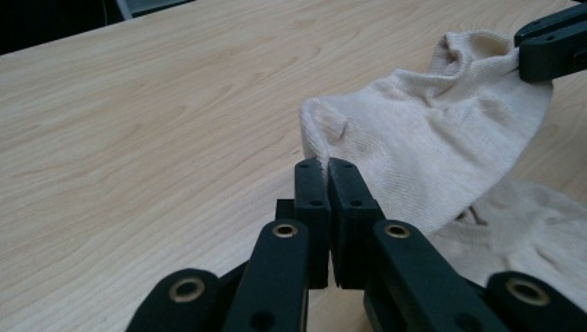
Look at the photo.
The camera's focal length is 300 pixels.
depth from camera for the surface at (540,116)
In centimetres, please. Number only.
14.6
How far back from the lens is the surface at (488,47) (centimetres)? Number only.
16.7
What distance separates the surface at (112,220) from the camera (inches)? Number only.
8.0
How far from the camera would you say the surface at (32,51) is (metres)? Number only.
0.362
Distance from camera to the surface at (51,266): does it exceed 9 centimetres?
Yes
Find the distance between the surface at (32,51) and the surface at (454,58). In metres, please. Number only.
0.458
